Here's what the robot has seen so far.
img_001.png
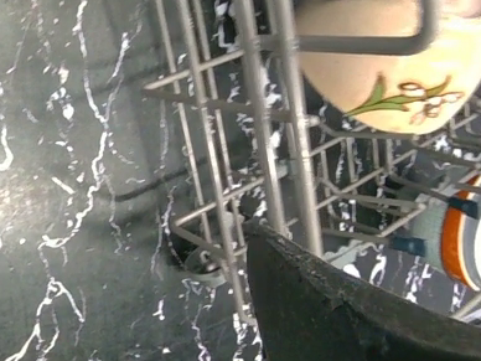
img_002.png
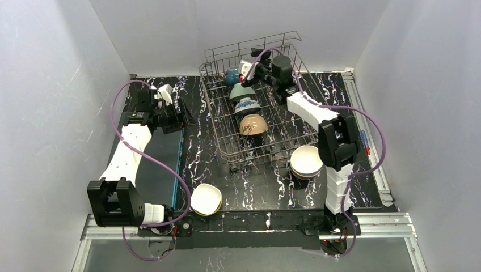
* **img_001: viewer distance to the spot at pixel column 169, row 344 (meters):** 0.401
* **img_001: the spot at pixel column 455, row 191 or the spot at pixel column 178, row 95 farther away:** spot at pixel column 455, row 191
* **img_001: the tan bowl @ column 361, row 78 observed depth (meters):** 0.314
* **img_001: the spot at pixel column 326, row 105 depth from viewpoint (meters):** 0.458
